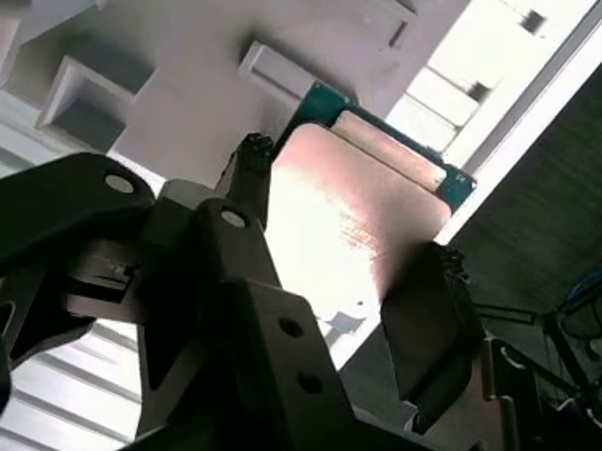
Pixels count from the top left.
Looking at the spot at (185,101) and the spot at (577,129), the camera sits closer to the spot at (185,101).
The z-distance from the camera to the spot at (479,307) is 130 centimetres.
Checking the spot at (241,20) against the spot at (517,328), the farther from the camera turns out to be the spot at (517,328).
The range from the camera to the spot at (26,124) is 33 centimetres.
